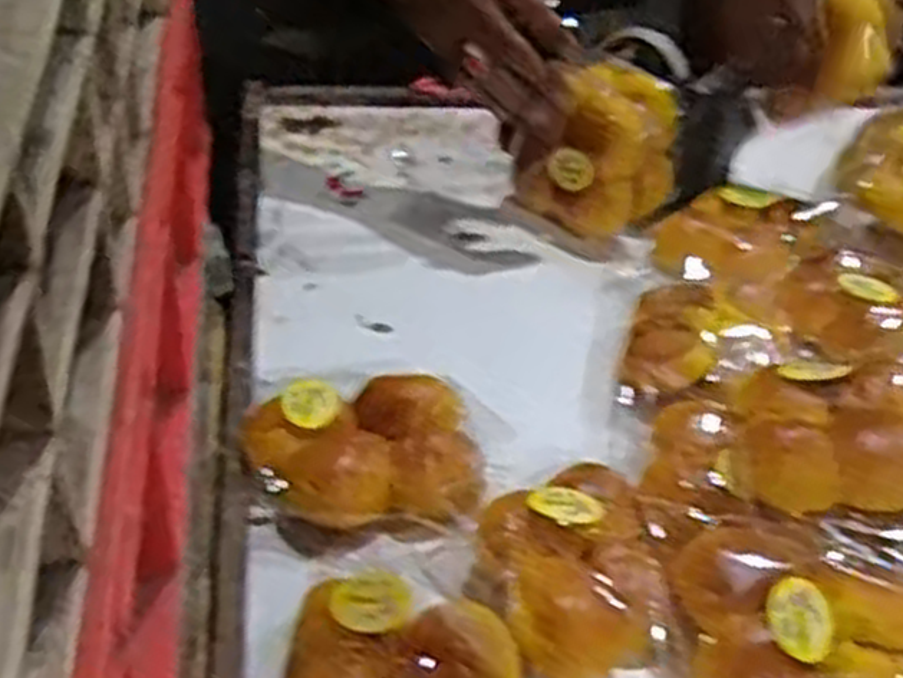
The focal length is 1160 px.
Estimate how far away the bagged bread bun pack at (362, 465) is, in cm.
64.9
